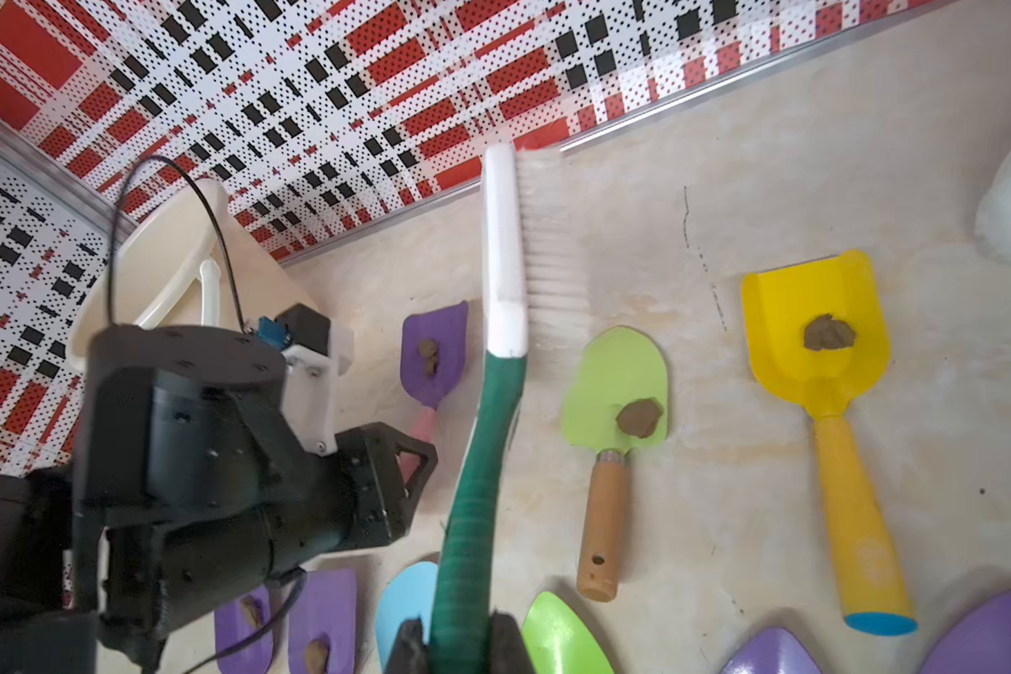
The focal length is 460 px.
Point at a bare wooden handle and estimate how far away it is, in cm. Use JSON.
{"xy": [608, 494], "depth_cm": 29.2}
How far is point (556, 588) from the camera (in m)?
0.31
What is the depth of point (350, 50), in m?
0.50
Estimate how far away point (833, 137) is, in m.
0.35
